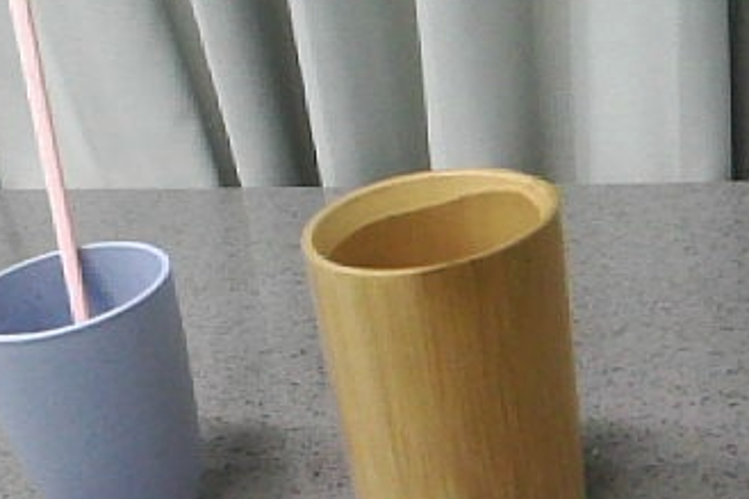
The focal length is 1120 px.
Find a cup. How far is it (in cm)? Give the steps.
Position in the image: (92, 399)
Edges: (0, 422), (190, 384)
Apparent size = √((190 - 0)² + (422 - 384)²) = 194 px
Actual size ≈ 6.8 cm
Distance = focal length · actual size / apparent size = 1120 · 6.8 / 194 = 39.3 cm
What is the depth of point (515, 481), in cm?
34.9
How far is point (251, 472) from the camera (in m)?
0.470
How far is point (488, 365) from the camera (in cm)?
32.8
